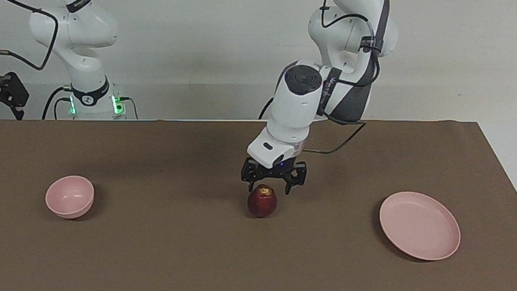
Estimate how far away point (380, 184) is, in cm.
110.1
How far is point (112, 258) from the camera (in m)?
0.965
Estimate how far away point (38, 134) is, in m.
1.202
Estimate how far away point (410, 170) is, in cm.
113.1
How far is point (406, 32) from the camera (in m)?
1.716
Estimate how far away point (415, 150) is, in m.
1.176
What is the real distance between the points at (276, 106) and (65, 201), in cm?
61.1
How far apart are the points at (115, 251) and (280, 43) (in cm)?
124.6
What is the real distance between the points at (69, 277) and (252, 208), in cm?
47.3
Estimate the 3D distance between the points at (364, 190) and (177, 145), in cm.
54.4
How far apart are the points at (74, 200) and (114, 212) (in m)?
0.117
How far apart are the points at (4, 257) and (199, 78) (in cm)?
126.0
